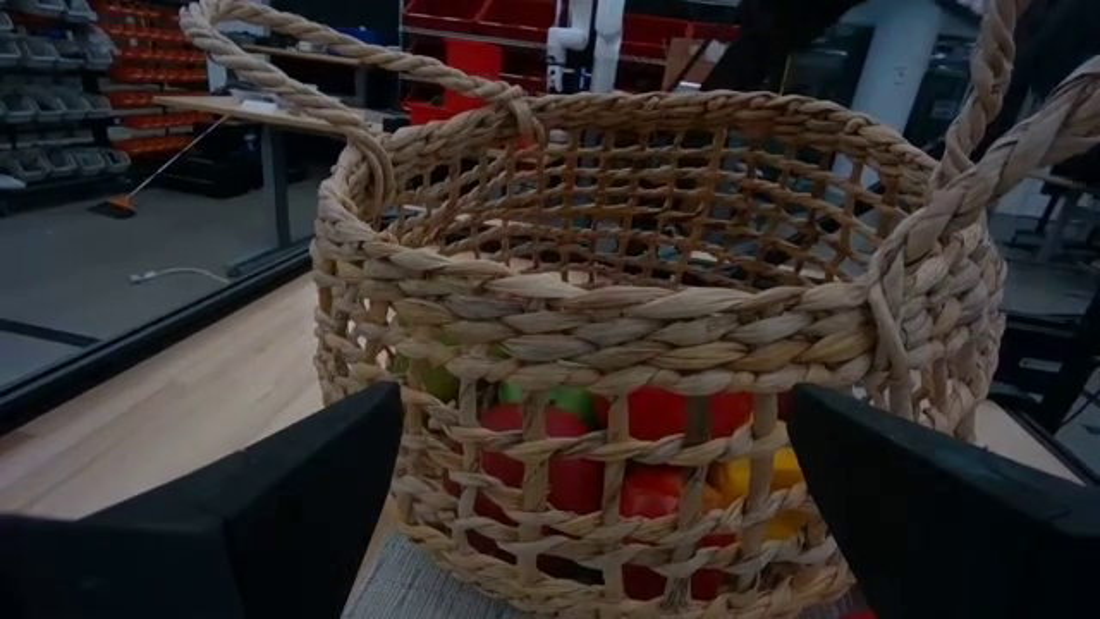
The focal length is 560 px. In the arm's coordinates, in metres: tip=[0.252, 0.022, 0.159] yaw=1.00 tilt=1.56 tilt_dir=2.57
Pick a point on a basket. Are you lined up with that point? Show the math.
Basket: pixel (631, 263)
Where the gripper would land if lowered straight down: below the image
Gap right in the image ~ 0.048 m
Gap up in the image ~ 0.282 m
Image right, in the arm's axes = (cos(yaw), sin(yaw)) = (cos(1.00), sin(1.00)) = (0.540, 0.841)
Image up, in the arm's axes = (-sin(yaw), cos(yaw)) = (-0.841, 0.540)
Move = gap right * image right + gap up * image up = 0.048 * (0.540, 0.841) + 0.282 * (-0.841, 0.540) = (-0.211, 0.193) m
Goal = tip + move = (0.252, 0.022) + (-0.211, 0.193) = (0.041, 0.215) m
Length of the move = sqrt((-0.211)**2 + 0.193**2) = 0.286 m
Lined up (within 0.02 m)? 0.286 >= 0.02, so no
